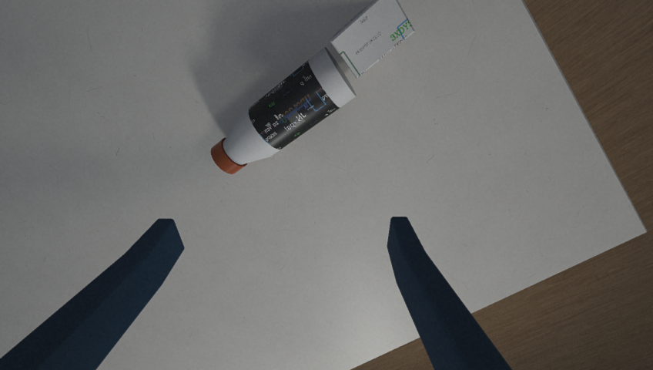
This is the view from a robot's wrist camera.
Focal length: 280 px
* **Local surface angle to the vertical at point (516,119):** 90°
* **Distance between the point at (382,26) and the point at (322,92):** 6.6 cm
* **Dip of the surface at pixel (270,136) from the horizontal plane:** 13°
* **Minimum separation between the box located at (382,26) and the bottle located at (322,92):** 0.8 cm
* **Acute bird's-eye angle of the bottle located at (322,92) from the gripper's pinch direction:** 35°
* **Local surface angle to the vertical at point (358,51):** 90°
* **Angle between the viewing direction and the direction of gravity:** 30°
